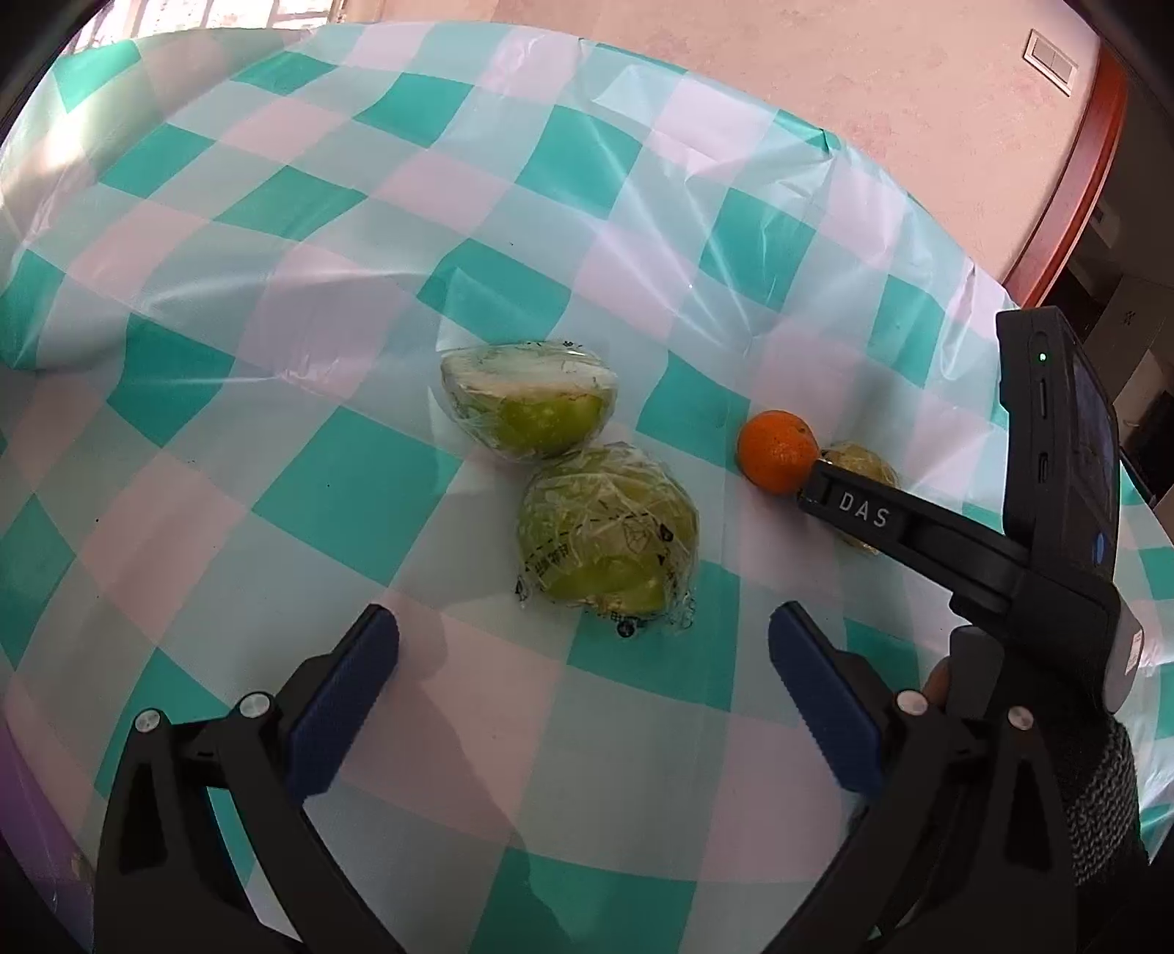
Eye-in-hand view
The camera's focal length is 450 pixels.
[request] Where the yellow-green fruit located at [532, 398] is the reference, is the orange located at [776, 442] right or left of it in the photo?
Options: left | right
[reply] right
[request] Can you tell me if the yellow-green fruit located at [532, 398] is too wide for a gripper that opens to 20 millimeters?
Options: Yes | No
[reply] Yes
